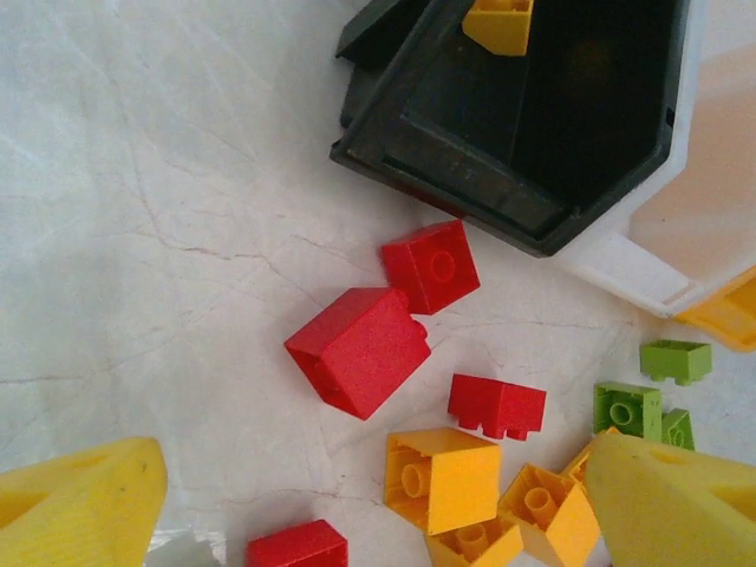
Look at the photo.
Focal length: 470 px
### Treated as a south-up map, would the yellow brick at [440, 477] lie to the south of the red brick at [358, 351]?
no

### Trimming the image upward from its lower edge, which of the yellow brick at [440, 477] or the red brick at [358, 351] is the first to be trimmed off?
the yellow brick

